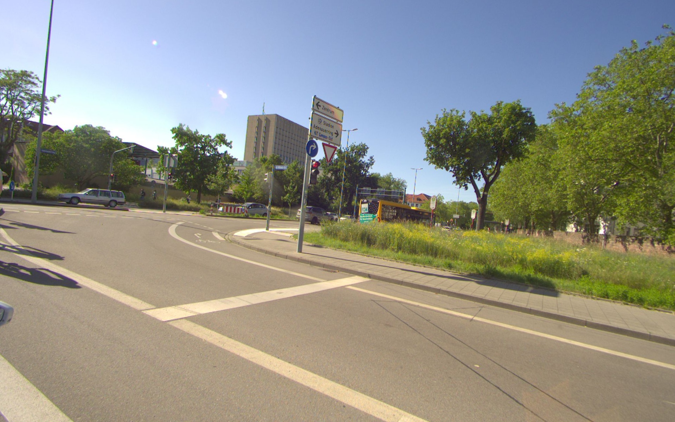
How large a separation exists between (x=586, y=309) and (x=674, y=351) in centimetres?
200

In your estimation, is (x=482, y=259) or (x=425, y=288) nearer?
(x=425, y=288)

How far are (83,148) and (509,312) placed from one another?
4377 centimetres

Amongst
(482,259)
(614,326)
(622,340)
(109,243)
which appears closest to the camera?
(622,340)

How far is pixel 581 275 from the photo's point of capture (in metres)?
11.1

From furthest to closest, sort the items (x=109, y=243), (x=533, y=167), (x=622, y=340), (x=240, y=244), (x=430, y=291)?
(x=533, y=167), (x=240, y=244), (x=109, y=243), (x=430, y=291), (x=622, y=340)

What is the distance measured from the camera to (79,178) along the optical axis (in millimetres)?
41140

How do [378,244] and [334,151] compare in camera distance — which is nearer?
[334,151]

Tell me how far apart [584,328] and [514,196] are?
50.9 m

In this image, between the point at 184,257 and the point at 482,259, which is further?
the point at 482,259

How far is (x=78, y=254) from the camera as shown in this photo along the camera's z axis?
7.85 m

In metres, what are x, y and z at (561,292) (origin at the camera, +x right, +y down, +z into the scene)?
(6.23, 1.94, 9.73)

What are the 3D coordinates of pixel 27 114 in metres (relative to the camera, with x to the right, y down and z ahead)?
(-46.03, -15.00, 51.22)

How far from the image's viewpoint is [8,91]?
52702mm

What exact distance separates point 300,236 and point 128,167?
40.5 metres

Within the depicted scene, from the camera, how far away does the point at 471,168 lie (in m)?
24.8

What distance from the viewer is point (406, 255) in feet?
42.3

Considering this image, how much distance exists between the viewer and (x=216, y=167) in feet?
173

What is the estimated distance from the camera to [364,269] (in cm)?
1027

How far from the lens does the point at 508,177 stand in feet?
154

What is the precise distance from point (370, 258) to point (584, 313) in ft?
21.7

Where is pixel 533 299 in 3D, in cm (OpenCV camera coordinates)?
(477, 187, 851)

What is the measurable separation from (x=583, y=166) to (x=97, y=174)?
56.9m
